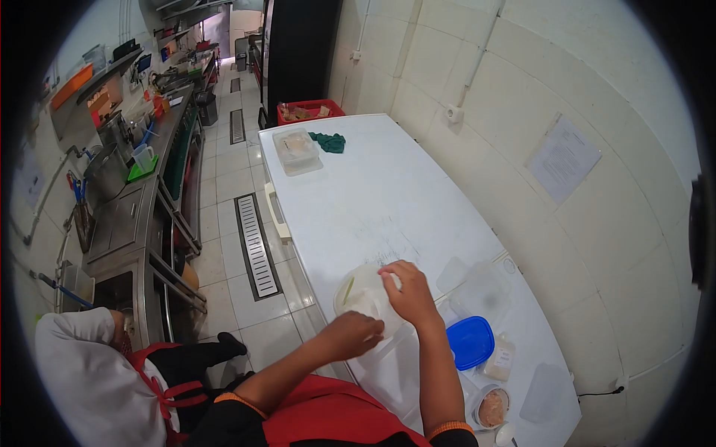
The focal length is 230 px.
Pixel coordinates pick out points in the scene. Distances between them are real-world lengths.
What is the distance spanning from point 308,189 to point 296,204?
87 mm

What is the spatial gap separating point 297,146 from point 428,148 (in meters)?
0.768

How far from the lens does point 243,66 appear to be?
190.92 inches

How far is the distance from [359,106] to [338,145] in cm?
89.9

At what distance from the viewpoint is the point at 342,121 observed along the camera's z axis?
1.247 meters

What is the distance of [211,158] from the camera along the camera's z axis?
2.270m

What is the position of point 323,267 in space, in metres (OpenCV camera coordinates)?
(-0.112, 0.111, 0.728)

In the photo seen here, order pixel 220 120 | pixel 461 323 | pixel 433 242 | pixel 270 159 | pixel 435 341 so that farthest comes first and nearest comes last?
pixel 220 120, pixel 270 159, pixel 433 242, pixel 461 323, pixel 435 341

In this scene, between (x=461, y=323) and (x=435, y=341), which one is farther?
(x=461, y=323)

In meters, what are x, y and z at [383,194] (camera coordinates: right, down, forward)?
(0.103, -0.155, 0.923)

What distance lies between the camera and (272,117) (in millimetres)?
2127

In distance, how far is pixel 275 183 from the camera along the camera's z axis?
0.893 m

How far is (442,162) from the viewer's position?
3.936 ft

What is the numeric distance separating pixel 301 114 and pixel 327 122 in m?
1.117

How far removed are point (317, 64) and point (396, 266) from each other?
2491 mm

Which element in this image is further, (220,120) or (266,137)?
(220,120)

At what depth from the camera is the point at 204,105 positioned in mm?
2475

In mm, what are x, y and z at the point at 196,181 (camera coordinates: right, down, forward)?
(-1605, -504, 1823)

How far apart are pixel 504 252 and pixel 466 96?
30.23 inches

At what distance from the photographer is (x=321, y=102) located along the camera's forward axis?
222.6 centimetres

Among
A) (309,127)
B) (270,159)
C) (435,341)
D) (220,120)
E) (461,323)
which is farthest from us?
(220,120)

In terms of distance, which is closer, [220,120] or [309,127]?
[309,127]

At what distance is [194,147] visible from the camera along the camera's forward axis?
1974 millimetres
